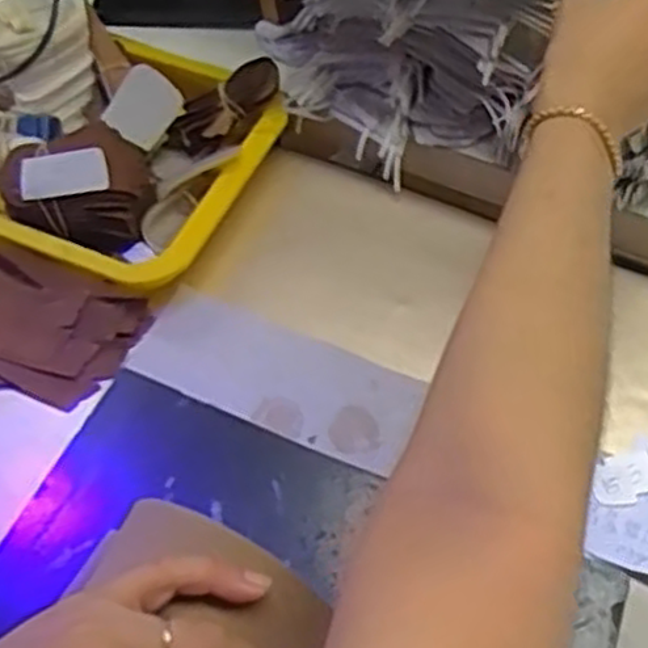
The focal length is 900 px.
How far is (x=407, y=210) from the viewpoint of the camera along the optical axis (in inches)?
25.25

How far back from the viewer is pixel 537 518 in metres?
0.280

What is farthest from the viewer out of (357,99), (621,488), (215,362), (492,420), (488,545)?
(357,99)

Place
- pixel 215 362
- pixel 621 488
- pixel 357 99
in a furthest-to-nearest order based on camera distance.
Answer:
pixel 357 99 → pixel 215 362 → pixel 621 488

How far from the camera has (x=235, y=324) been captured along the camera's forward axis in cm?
60.3

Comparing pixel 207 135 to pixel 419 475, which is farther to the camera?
pixel 207 135

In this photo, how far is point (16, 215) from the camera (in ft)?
1.967

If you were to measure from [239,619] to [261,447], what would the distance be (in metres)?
0.175

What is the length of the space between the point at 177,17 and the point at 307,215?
8.07 inches

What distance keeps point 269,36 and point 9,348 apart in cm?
29.7

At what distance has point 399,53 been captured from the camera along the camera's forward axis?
2.058 ft

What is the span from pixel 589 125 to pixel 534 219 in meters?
0.066

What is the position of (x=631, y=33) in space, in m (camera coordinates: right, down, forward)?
(0.152, -0.143, 0.425)

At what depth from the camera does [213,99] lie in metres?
0.648

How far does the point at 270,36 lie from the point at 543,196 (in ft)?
1.219

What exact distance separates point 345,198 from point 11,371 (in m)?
0.253

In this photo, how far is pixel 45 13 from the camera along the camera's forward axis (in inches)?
26.08

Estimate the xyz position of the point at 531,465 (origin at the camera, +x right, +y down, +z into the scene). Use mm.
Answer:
(67, 45, 291)

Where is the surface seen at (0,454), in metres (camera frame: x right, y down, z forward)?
(-0.195, 0.077, 0.566)

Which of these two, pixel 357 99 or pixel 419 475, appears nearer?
pixel 419 475

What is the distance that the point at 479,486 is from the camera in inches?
11.59

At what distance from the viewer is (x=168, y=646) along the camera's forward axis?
12.38 inches

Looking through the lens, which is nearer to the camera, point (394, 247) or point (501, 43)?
point (501, 43)
